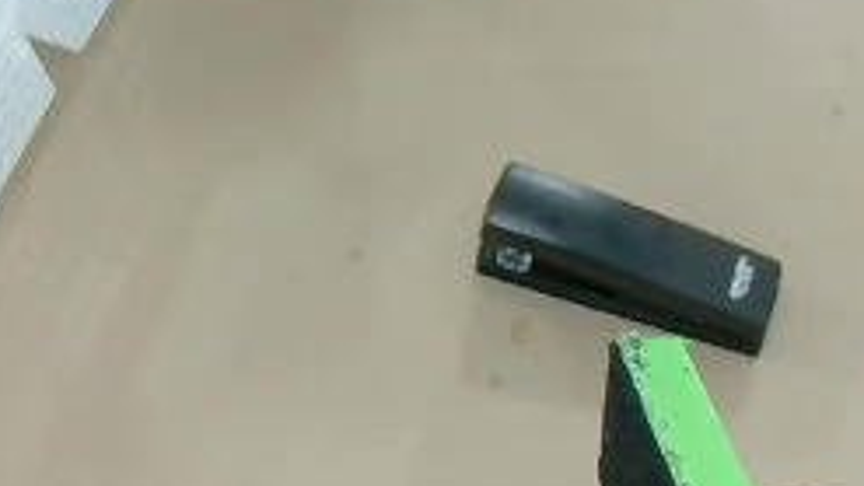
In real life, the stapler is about 11 cm long.
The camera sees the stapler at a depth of 45 cm.
